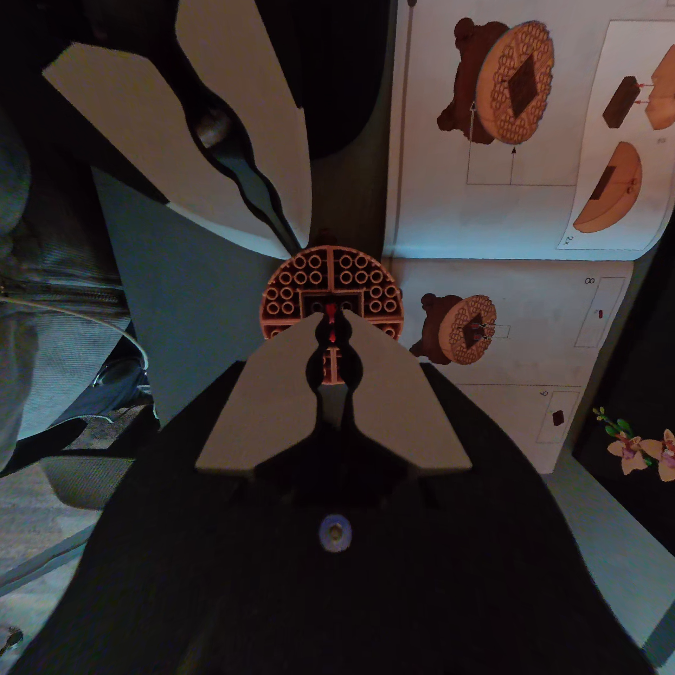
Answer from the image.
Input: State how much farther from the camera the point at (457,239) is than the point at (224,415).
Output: 11.2 cm
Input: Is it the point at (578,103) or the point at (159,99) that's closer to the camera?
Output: the point at (159,99)
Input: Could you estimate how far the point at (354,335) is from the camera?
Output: 10.7 cm
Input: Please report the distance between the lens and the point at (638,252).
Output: 19.0 cm
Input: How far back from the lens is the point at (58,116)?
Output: 8.3 cm
